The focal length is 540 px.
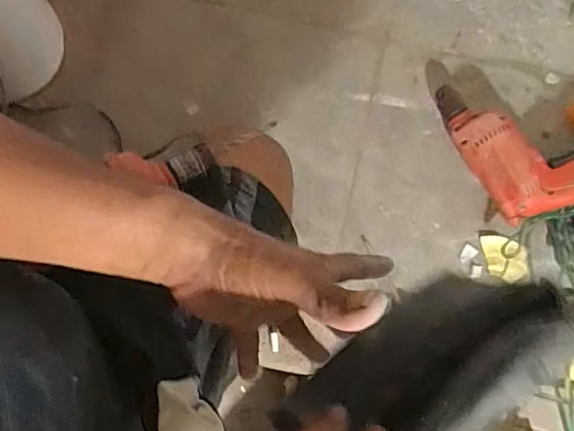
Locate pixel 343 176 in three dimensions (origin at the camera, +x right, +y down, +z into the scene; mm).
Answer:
(76, -48, 776)

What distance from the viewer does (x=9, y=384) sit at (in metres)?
0.28

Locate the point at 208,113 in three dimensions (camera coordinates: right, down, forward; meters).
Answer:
(-0.115, -0.137, 0.802)

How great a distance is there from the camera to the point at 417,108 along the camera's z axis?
2.697ft

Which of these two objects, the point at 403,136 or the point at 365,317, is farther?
the point at 403,136

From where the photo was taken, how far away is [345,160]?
2.572 feet

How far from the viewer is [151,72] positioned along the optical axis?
0.86m

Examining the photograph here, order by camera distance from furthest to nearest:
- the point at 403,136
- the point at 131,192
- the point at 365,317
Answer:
1. the point at 403,136
2. the point at 131,192
3. the point at 365,317

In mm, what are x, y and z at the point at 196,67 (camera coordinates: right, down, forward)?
(-138, -212, 852)

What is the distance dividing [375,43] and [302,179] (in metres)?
0.25

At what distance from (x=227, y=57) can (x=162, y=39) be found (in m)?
0.12

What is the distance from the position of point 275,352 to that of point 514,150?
1.324ft

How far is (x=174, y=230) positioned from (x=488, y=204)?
1.829 ft

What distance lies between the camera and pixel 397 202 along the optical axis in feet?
2.51

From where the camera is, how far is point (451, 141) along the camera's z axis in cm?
80.4

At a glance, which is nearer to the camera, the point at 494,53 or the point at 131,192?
the point at 131,192

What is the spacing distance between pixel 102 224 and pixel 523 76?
72.2 cm

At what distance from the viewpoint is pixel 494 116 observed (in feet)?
2.48

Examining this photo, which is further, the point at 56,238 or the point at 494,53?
the point at 494,53

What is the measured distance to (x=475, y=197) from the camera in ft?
2.54

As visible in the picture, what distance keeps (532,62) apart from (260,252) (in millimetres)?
684

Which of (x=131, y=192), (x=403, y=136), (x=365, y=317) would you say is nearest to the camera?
(x=365, y=317)

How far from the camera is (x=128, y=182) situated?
325 millimetres
